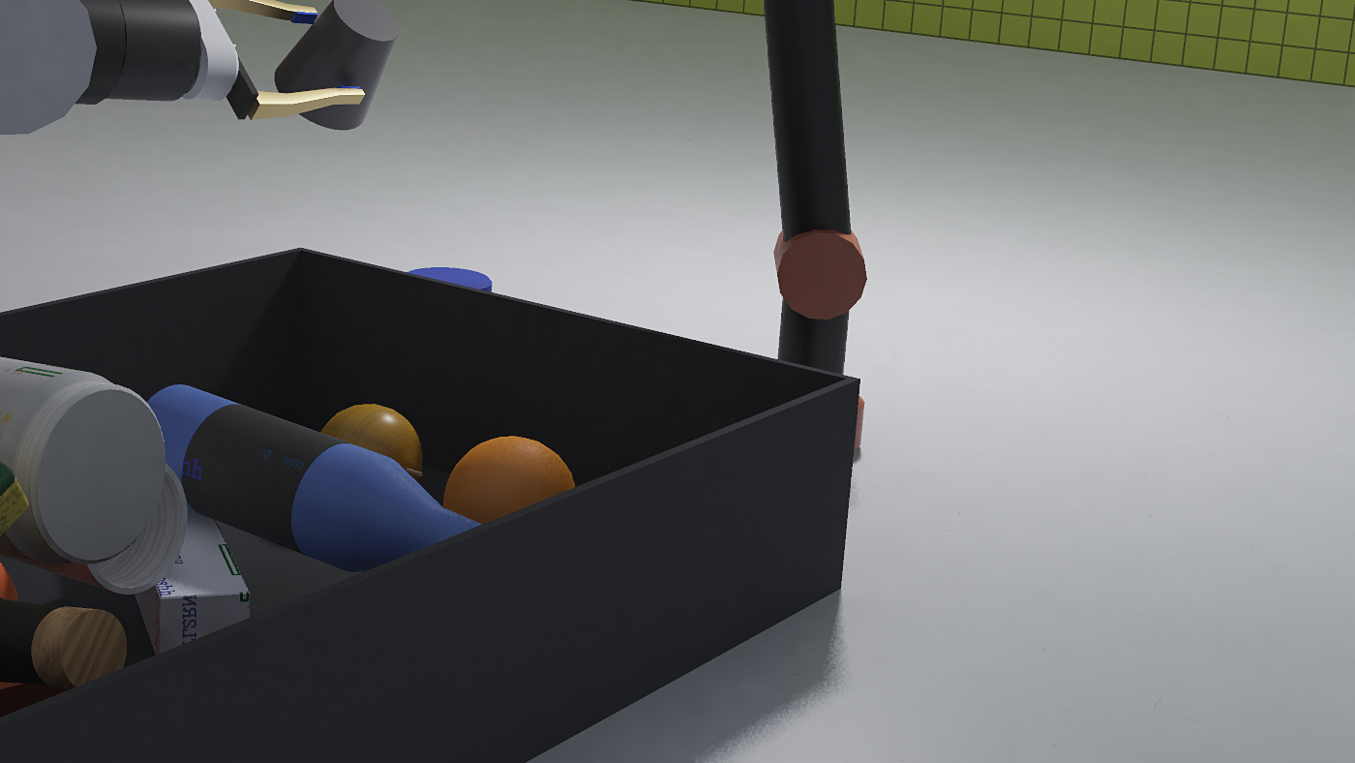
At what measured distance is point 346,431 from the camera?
127.0 centimetres

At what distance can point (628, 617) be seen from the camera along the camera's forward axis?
3.474 ft

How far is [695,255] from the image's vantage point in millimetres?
2009

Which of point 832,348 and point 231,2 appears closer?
point 832,348

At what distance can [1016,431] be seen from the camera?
1554mm

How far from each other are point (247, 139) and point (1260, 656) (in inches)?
58.15

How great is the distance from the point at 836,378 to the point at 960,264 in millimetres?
855

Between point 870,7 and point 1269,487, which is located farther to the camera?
point 870,7

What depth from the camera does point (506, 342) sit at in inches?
52.46

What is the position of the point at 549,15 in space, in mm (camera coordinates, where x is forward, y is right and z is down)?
(3576, -203, -579)

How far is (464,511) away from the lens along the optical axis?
1191 mm

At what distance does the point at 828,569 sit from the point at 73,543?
1.432 feet

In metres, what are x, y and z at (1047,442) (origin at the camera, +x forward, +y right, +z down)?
(1.533, 0.251, 0.042)

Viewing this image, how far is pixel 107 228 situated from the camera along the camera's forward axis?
1.954 meters

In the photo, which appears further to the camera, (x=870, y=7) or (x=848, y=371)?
(x=870, y=7)

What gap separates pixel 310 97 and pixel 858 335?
485 millimetres

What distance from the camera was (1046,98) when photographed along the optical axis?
3.071m

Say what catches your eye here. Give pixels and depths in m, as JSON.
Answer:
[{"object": "cup", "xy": [341, 58], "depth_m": 1.570}]
